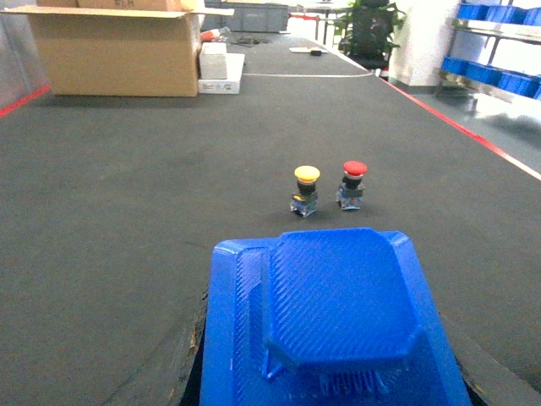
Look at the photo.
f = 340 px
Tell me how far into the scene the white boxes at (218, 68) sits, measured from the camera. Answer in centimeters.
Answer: 114.2 cm
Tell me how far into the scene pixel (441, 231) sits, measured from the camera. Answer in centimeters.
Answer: 54.7 cm
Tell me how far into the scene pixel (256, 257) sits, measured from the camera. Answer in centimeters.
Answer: 7.5 cm
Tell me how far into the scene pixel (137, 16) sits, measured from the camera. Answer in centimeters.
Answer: 90.6 cm
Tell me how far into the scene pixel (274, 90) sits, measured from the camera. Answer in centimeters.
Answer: 125.1 cm
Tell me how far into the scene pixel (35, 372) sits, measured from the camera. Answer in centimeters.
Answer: 33.3 cm
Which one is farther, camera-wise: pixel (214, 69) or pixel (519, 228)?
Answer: pixel (214, 69)
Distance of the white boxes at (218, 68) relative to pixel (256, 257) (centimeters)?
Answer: 118.9 cm
